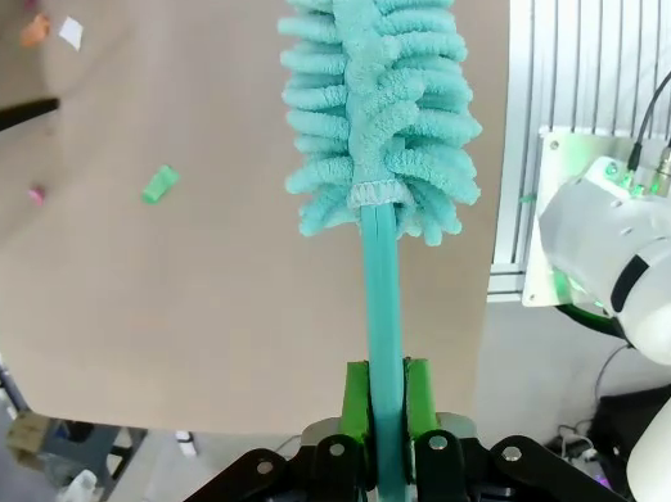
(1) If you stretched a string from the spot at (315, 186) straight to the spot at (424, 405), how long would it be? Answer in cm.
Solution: 7.1 centimetres
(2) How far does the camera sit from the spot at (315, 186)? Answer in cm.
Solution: 13.9 centimetres
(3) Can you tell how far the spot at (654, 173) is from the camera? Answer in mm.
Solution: 469 millimetres
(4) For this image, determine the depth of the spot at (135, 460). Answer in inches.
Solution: 70.3 inches
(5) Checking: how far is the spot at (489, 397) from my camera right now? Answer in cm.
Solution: 162.8 centimetres
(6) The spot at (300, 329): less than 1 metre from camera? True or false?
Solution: True
